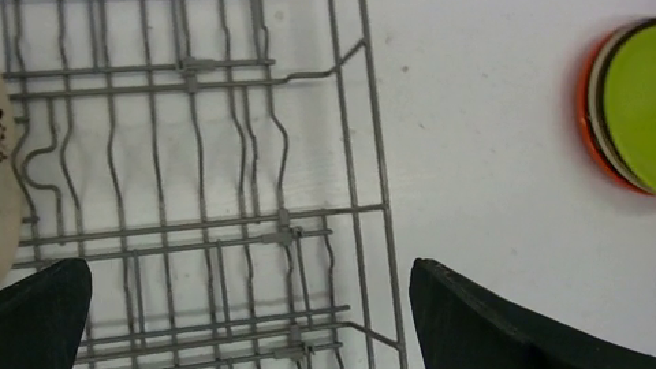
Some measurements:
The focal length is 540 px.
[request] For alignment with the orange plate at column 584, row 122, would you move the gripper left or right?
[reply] Confirmed: right.
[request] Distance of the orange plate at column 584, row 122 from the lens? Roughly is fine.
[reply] That's 0.43 m.
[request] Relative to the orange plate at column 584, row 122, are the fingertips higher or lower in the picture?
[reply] In the picture, the fingertips appear lower than the orange plate at column 584, row 122.
